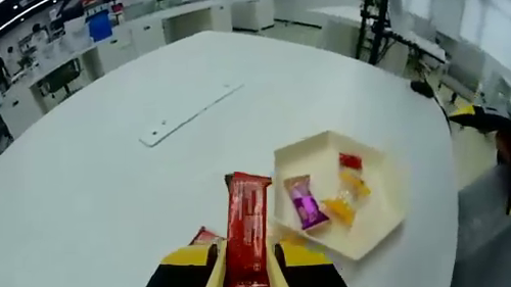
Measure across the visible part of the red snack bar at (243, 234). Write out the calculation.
Actual size ≈ 2.4 cm
Edge pixels: (227, 234), (265, 234)
Size in pixels = 265 − 227 = 38 px
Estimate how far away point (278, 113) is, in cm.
45.1
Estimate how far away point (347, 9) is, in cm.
222.2
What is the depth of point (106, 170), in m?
0.361
